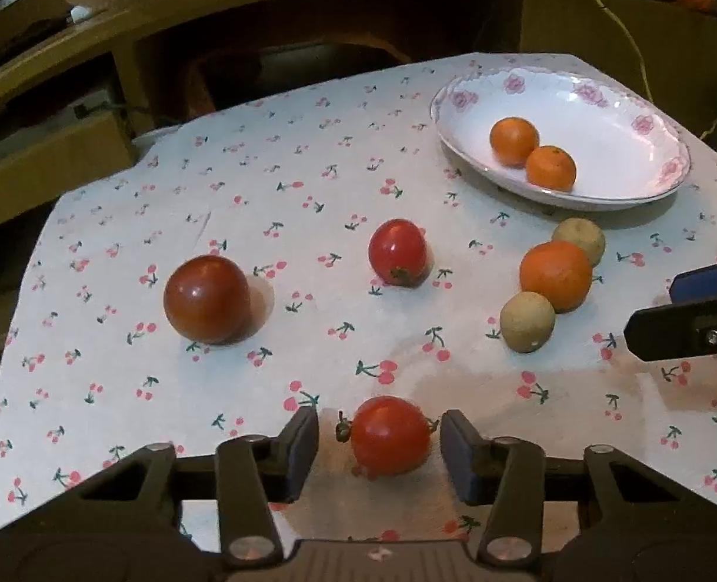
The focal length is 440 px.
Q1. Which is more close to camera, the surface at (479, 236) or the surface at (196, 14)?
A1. The surface at (479, 236).

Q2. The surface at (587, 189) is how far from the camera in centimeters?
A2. 24.2 cm.

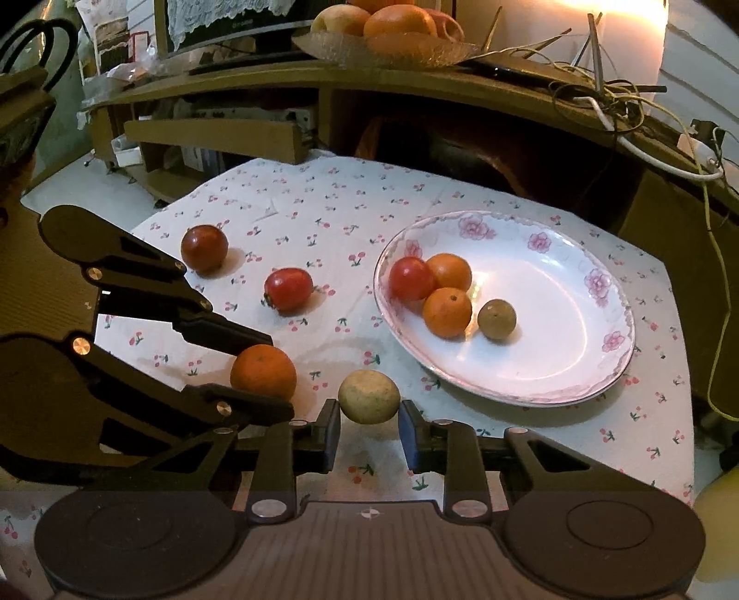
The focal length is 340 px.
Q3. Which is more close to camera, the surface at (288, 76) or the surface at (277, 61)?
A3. The surface at (288, 76).

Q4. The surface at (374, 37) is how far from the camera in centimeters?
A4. 26.6 cm.

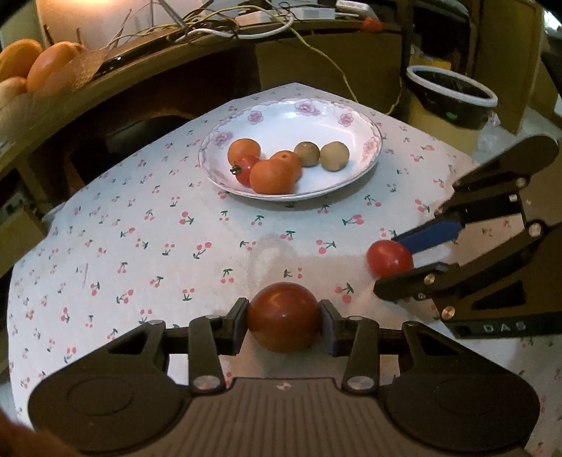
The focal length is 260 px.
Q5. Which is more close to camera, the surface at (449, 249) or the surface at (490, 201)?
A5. The surface at (490, 201).

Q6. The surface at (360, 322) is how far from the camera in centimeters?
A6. 10.1 cm.

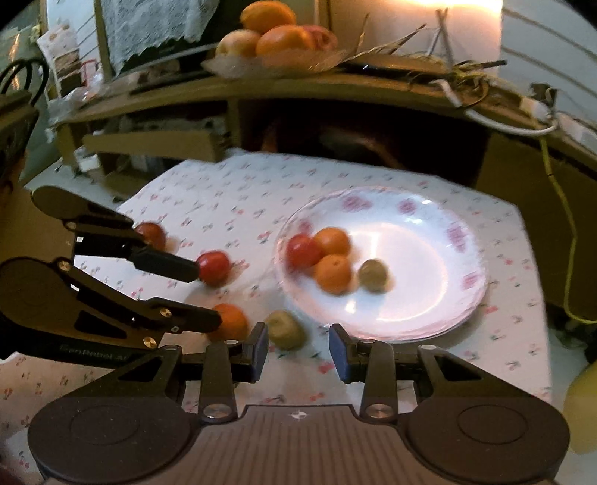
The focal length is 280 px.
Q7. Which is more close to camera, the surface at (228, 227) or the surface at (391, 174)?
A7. The surface at (228, 227).

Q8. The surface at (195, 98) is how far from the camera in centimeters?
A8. 37.5 cm.

